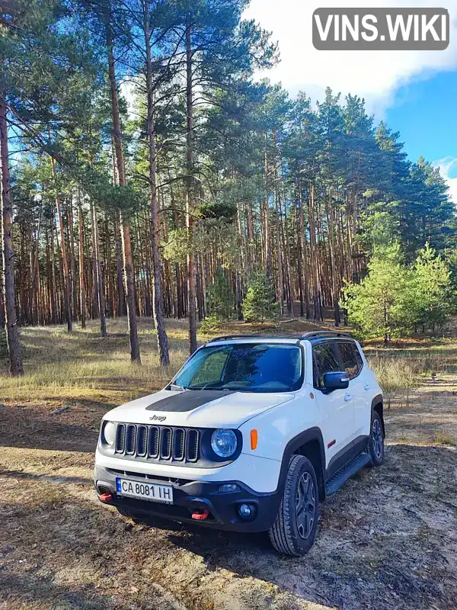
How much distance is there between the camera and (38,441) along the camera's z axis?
7.41 m

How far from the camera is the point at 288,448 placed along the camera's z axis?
11.0 feet

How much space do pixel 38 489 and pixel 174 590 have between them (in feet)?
9.01

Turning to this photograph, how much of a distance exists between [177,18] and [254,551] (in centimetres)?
1696

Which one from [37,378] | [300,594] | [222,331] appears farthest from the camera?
[222,331]

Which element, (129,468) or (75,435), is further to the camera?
(75,435)

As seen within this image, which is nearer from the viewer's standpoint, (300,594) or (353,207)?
(300,594)

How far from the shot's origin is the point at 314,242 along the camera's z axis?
38.9 metres

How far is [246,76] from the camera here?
57.5ft

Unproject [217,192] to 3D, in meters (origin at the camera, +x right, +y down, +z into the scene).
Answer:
(-0.44, -4.45, 16.44)

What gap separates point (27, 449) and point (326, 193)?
1596 inches

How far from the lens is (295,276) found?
58.1 m

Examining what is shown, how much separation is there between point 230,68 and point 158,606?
58.6 feet

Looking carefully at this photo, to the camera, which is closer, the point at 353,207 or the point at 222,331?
the point at 222,331

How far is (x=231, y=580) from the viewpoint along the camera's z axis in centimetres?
305

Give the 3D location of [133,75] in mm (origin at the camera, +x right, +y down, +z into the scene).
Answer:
(-3771, -9133, 16500)

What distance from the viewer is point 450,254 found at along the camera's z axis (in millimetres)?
51781

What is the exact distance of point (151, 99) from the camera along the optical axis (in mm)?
16266

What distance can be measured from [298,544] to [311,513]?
0.38 metres

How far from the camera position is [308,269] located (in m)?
44.0

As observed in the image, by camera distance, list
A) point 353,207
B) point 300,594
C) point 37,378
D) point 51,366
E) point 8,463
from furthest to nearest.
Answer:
point 353,207 > point 51,366 > point 37,378 > point 8,463 > point 300,594

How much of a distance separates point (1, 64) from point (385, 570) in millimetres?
11787

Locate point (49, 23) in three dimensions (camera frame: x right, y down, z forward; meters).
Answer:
(-4.54, -7.12, 10.49)
